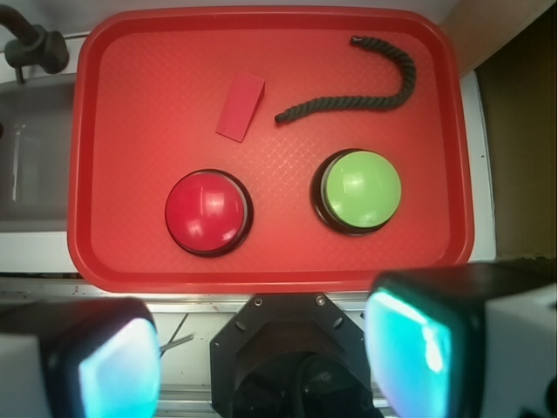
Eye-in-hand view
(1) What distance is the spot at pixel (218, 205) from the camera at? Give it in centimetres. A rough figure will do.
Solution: approximately 26 centimetres
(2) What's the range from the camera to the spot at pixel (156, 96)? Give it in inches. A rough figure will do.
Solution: approximately 12 inches
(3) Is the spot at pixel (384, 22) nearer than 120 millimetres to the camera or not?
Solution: no
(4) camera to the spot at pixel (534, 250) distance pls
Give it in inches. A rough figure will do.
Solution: approximately 10 inches
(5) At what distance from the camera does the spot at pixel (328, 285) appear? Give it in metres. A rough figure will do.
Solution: approximately 0.28 metres
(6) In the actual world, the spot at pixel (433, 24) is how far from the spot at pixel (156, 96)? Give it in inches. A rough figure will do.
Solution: approximately 13 inches
